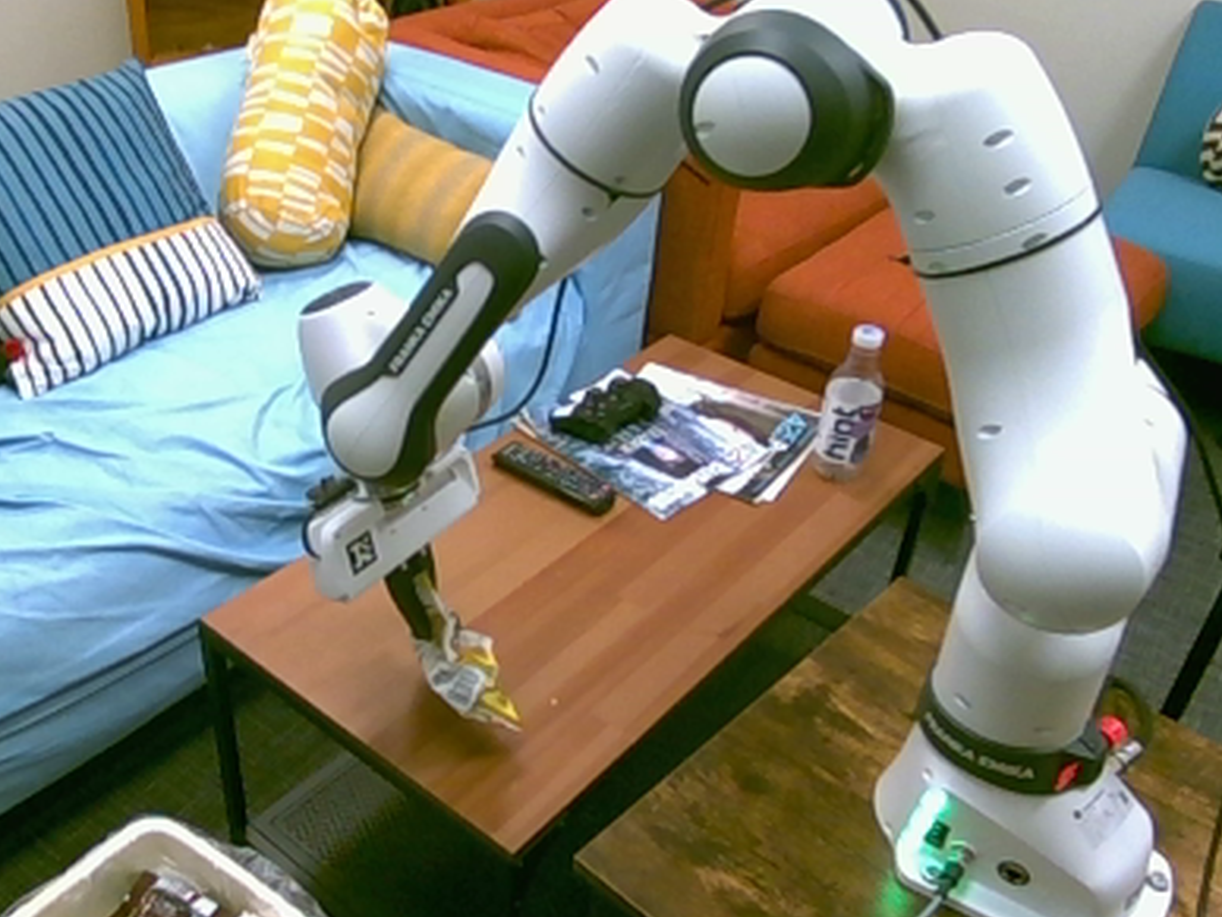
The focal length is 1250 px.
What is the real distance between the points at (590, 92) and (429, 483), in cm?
44.8
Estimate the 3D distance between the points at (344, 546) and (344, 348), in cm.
17.4
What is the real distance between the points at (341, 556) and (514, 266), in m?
0.339
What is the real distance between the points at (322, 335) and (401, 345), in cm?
14.4
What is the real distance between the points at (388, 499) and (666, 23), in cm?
48.8
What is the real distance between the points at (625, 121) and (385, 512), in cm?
44.4
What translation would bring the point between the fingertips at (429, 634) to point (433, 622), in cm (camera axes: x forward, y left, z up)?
-1.2, -0.3, 1.4
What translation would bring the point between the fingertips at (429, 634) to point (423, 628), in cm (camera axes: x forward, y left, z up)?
-1.8, 0.6, 0.8
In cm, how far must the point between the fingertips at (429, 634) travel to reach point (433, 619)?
2.2
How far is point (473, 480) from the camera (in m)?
1.203
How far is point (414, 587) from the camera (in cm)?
117.2
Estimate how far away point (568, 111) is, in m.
0.828
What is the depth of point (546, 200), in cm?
86.1
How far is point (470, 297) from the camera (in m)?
0.886
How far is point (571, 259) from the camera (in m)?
0.885
